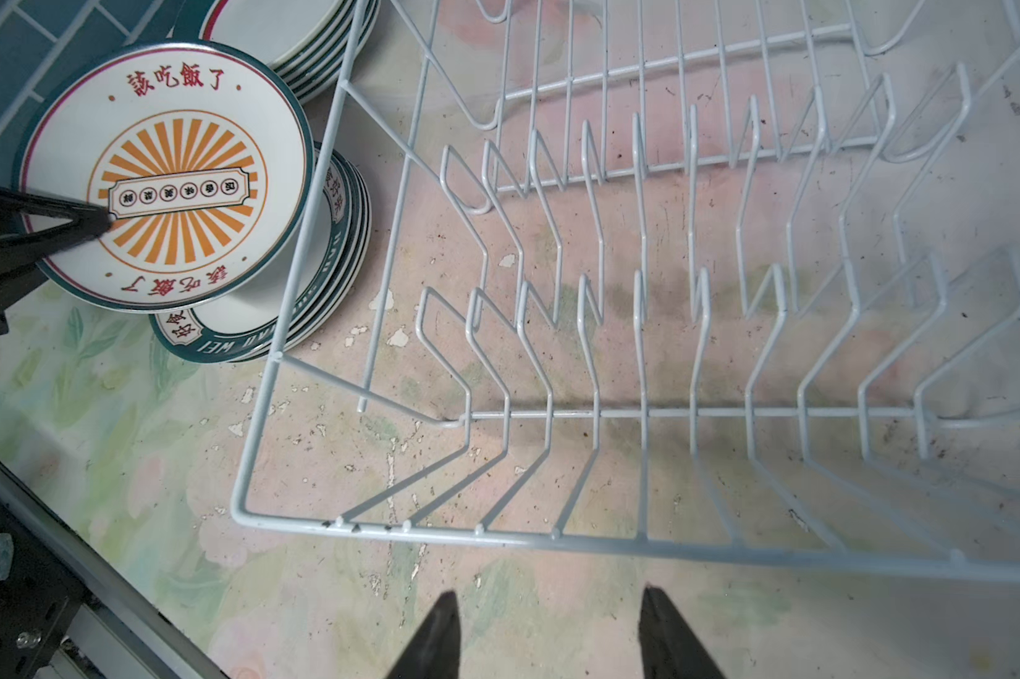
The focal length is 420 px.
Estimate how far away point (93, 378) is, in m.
0.374
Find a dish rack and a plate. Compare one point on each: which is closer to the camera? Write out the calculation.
Dish rack: pixel (800, 423), depth: about 22.4 cm
Plate: pixel (173, 137), depth: about 27.6 cm
Depths: 22.4 < 27.6
Closer to the camera: dish rack
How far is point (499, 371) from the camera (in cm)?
27.7
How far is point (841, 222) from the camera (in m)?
0.244
